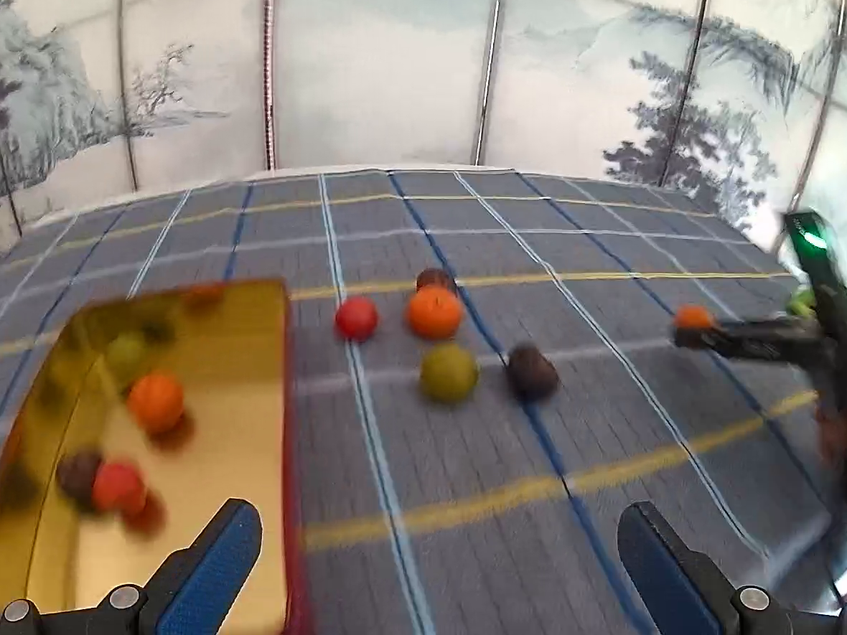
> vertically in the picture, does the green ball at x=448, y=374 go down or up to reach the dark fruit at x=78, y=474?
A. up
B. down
B.
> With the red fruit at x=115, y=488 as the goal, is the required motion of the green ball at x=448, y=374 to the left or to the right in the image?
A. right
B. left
B.
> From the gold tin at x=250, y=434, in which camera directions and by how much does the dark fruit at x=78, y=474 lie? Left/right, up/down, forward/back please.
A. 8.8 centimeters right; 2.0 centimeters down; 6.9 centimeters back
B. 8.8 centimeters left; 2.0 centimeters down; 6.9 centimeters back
B.
